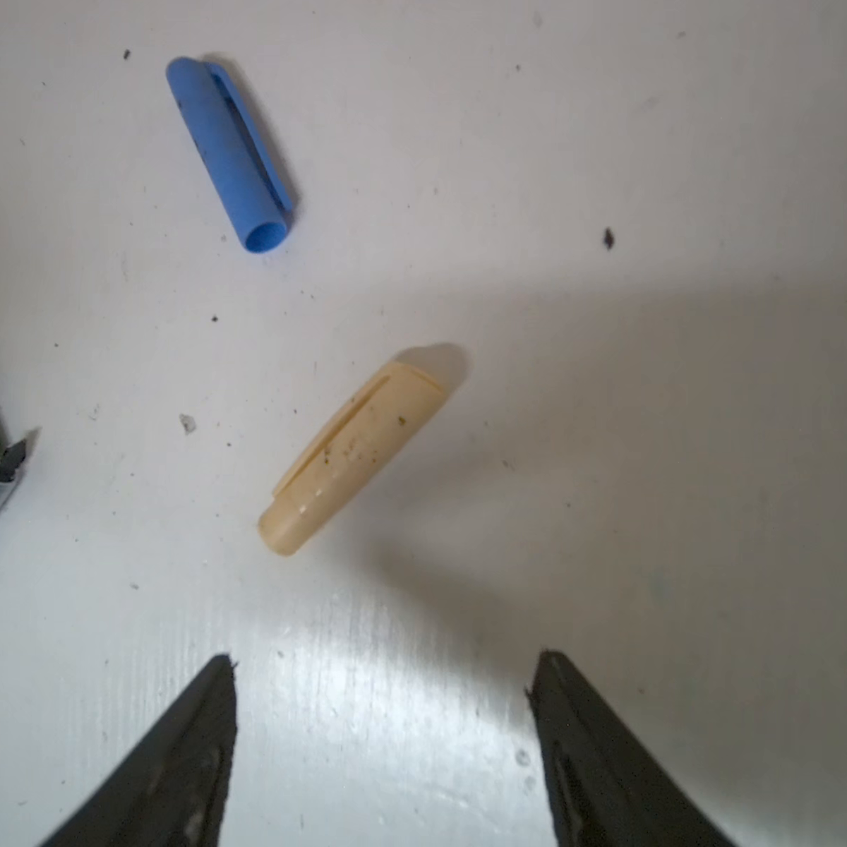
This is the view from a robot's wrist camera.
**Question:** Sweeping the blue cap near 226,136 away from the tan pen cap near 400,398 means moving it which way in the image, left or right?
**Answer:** left

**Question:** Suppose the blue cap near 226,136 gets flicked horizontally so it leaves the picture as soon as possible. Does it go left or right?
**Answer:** left

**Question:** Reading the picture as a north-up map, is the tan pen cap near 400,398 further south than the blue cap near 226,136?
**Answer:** yes

